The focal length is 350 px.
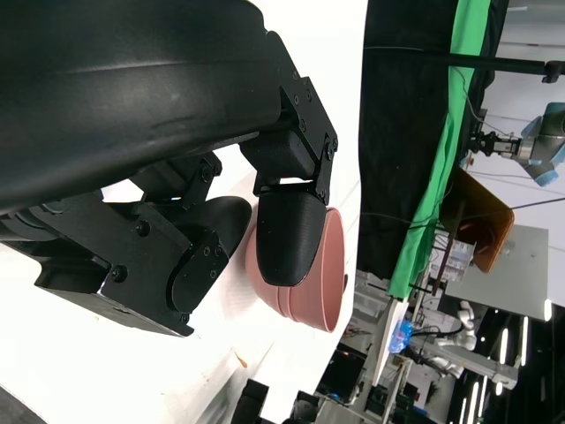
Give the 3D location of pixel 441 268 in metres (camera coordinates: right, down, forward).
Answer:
(0.498, 0.180, 1.123)

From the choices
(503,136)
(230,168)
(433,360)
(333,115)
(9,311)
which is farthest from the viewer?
(433,360)

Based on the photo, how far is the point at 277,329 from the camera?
1.639ft

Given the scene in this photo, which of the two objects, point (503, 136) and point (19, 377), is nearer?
point (19, 377)

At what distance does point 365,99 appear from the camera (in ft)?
2.846

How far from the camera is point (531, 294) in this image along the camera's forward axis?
144.9 cm

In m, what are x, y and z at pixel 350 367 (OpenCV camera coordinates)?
(0.620, 1.520, 3.399)

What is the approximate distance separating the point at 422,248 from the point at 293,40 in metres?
1.003

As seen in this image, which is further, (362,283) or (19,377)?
(362,283)

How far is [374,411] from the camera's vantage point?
3.558 meters

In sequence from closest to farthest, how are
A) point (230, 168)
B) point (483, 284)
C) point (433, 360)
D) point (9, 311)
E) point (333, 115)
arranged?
point (9, 311) → point (230, 168) → point (333, 115) → point (483, 284) → point (433, 360)

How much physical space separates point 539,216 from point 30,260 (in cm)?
237.5

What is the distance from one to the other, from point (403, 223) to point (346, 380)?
274.4cm

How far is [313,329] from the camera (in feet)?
2.184

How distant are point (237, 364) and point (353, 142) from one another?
393 millimetres

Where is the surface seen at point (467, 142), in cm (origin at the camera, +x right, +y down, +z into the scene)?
(66.9, -25.8, 129.2)

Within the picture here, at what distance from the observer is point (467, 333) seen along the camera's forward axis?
2932 millimetres

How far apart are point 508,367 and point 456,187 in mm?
2466

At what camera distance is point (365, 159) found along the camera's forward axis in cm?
97.7

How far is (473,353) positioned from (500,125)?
6.944ft

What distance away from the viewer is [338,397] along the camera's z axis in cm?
326.8

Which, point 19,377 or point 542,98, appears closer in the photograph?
point 19,377

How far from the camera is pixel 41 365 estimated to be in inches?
7.47
